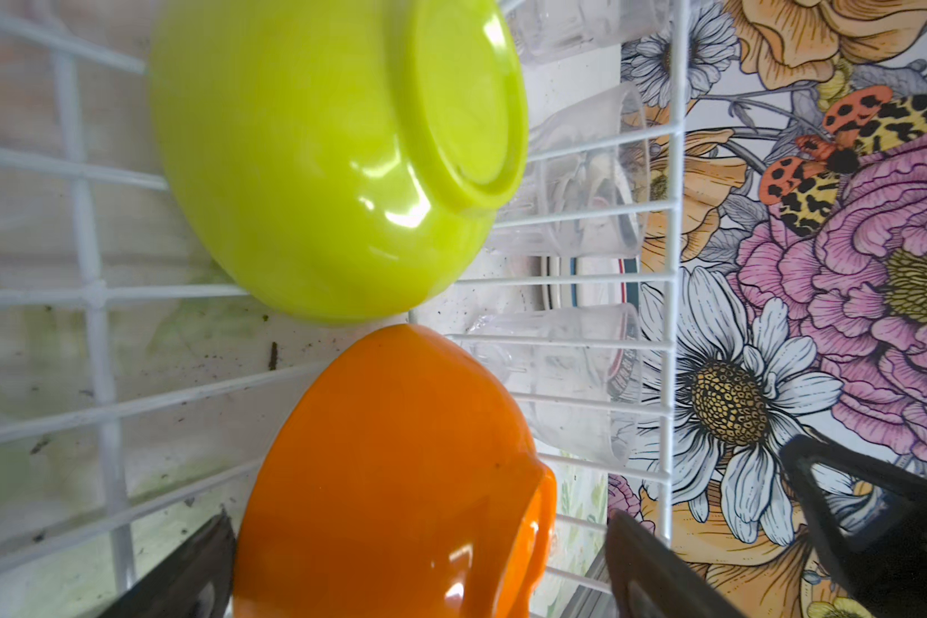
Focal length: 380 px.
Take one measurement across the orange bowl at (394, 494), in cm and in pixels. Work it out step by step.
Actual size ≈ 7.9 cm
Opposite edges: (250, 497), (556, 497)
Apparent size = 556 - 250 = 306 px
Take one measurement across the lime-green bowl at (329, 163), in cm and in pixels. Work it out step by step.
Actual size ≈ 9.9 cm
Opposite edges: (163, 161), (527, 161)
Apparent size = 527 - 163 = 364 px
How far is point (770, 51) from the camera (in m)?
0.462
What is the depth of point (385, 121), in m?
0.081
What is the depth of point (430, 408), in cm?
9.6
